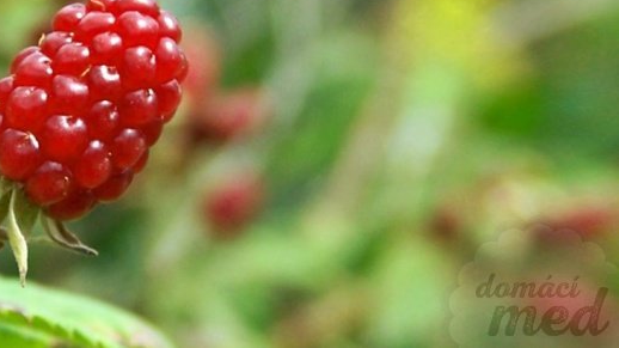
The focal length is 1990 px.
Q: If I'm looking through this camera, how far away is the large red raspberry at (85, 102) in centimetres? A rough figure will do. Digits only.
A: 20
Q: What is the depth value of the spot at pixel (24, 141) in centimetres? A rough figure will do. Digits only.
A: 19
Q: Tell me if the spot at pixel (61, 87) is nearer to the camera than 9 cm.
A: no
